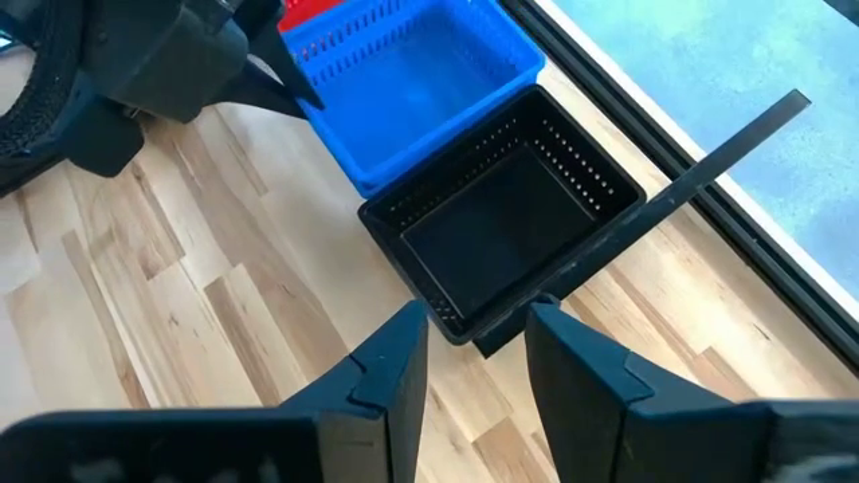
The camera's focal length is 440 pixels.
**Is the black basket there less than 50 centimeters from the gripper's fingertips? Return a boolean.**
true

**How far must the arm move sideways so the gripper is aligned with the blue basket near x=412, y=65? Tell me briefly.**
Something like 4 centimeters to the left.

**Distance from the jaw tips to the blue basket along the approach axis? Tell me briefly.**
It's 34 centimeters.

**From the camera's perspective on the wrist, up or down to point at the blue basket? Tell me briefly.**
The gripper should go up.

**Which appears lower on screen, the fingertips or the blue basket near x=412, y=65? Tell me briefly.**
The fingertips are lower in the picture.

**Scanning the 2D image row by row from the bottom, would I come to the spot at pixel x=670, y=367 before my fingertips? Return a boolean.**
True.

